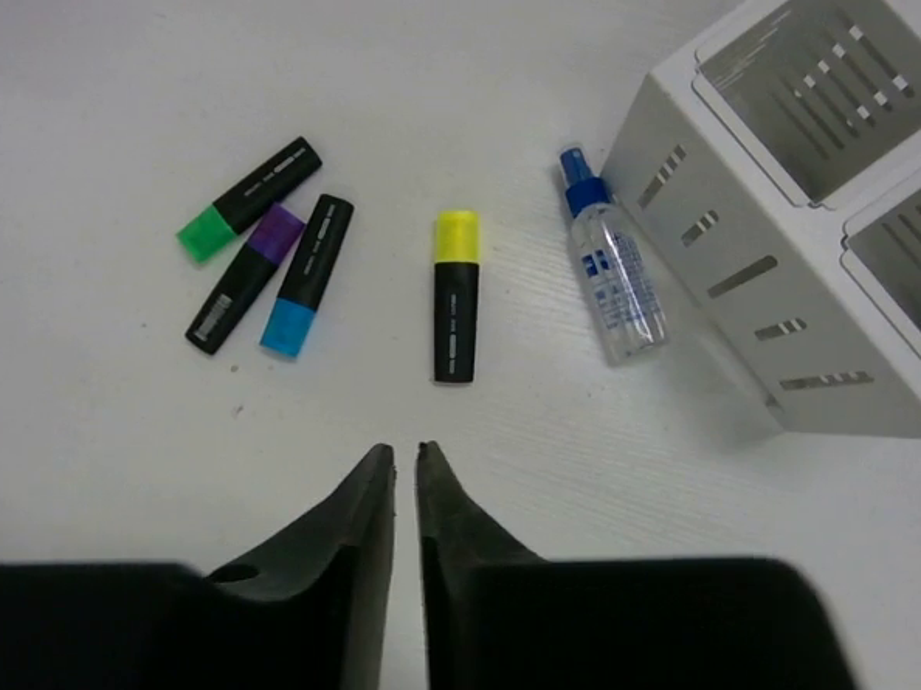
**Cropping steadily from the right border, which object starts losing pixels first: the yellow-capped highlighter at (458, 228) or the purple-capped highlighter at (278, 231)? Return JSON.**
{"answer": "the yellow-capped highlighter"}

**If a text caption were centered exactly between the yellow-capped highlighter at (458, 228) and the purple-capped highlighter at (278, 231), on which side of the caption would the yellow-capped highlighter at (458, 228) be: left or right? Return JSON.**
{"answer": "right"}

